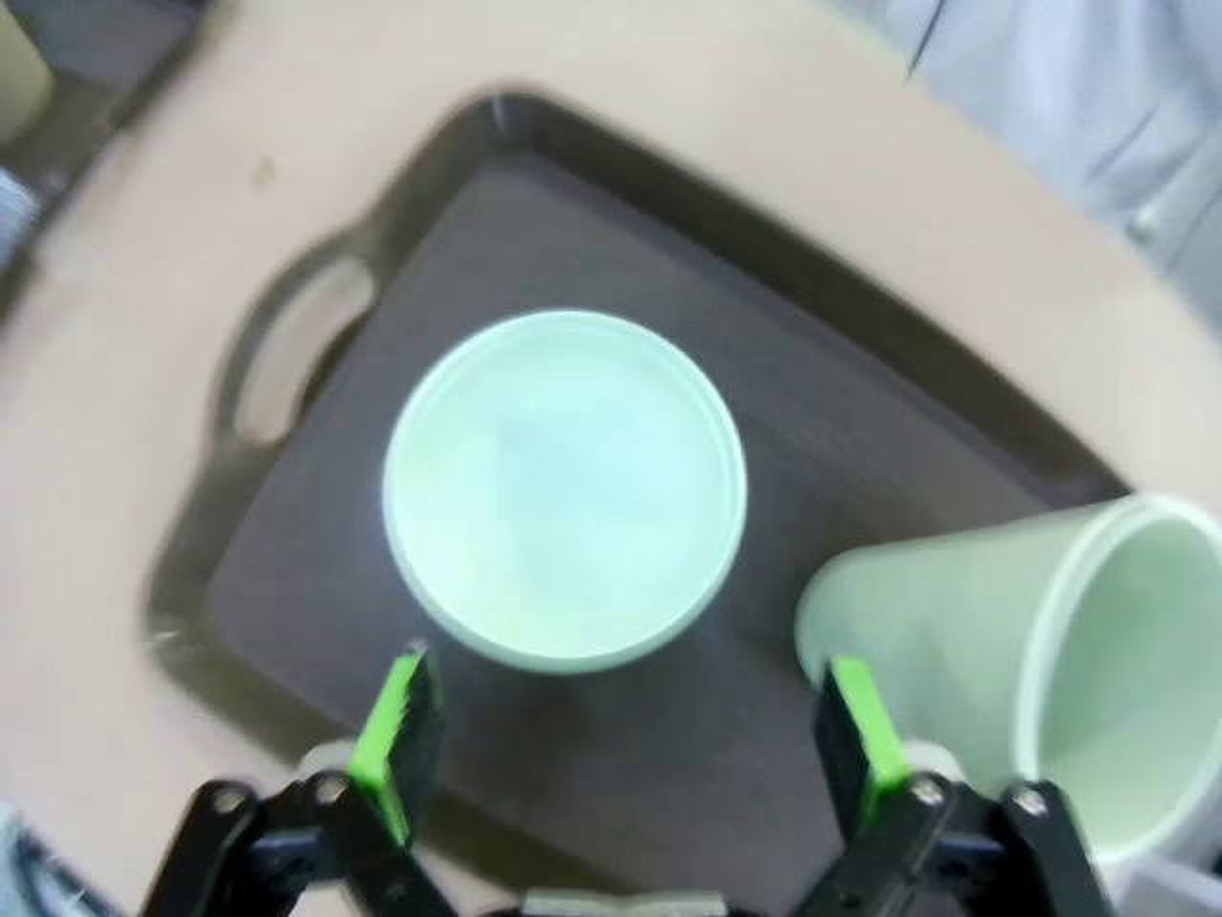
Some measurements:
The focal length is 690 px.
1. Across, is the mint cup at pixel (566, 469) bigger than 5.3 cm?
yes
